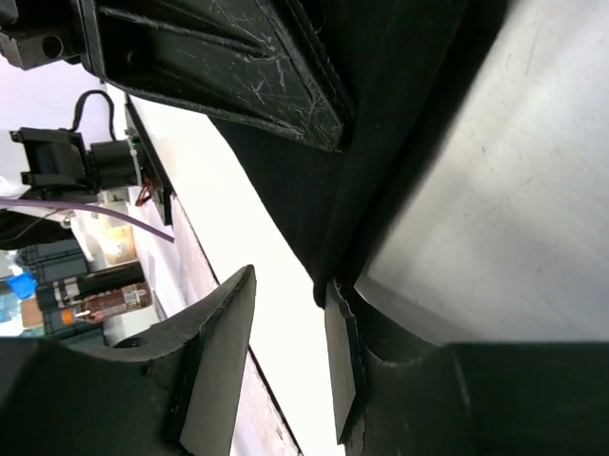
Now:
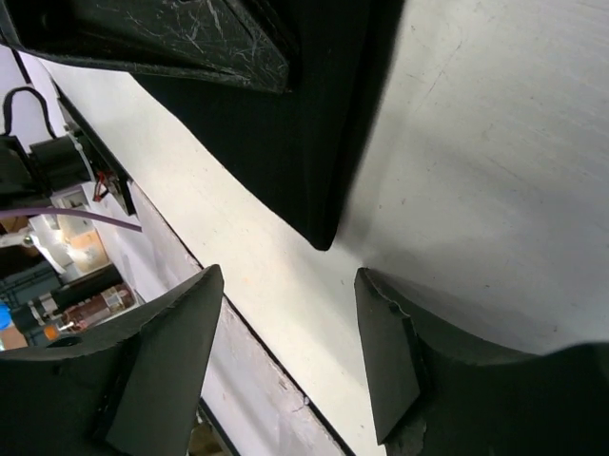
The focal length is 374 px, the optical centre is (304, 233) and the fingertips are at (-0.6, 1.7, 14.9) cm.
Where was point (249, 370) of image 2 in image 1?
[250, 410]
